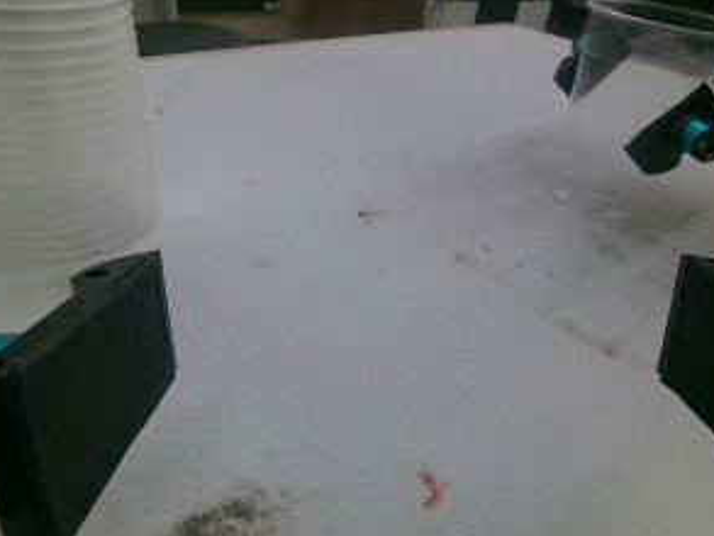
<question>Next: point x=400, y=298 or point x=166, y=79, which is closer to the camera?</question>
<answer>point x=400, y=298</answer>
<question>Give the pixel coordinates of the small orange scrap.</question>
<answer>x=432, y=488</answer>
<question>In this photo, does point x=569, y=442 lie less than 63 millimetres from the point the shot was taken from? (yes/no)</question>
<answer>no</answer>
